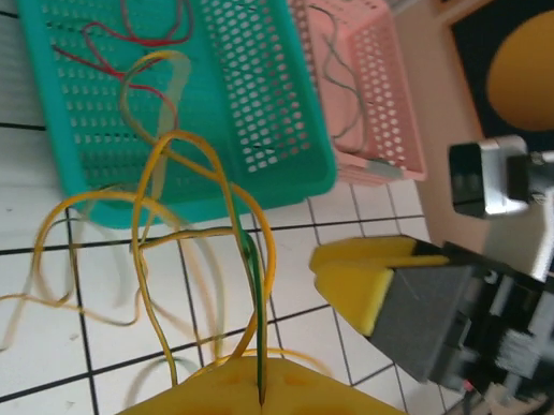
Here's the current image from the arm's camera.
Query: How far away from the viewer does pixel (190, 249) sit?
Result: around 40.4 centimetres
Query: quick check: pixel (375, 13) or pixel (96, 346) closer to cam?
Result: pixel (96, 346)
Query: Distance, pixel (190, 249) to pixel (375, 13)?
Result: around 49.8 centimetres
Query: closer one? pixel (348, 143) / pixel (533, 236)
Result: pixel (533, 236)
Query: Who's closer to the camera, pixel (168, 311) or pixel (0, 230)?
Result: pixel (0, 230)
